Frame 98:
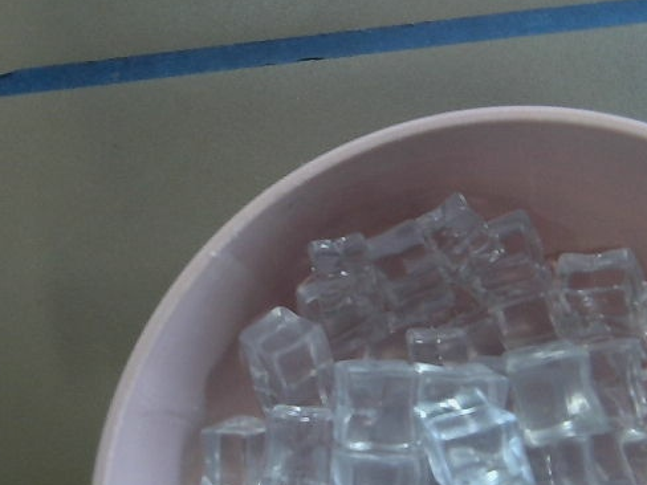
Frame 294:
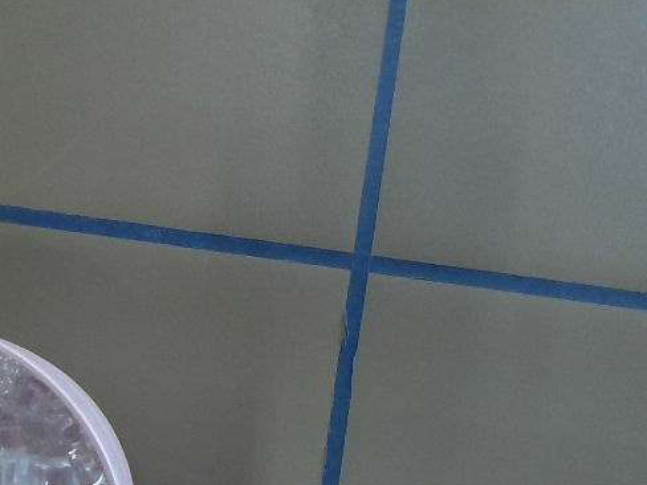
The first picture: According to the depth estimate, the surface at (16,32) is 0.243 m from the camera.
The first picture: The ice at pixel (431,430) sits 0.176 m from the camera.
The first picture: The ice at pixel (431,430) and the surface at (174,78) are 0.164 m apart.
